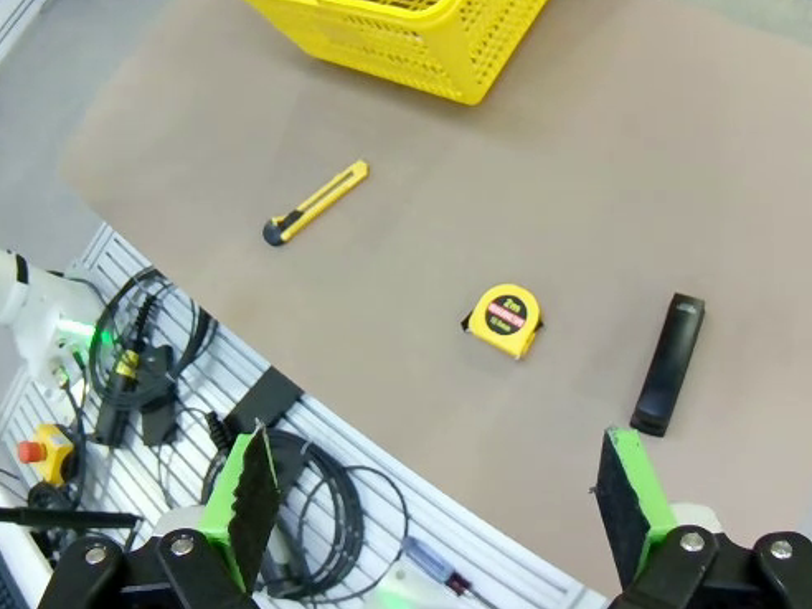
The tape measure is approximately 6 centimeters in width.
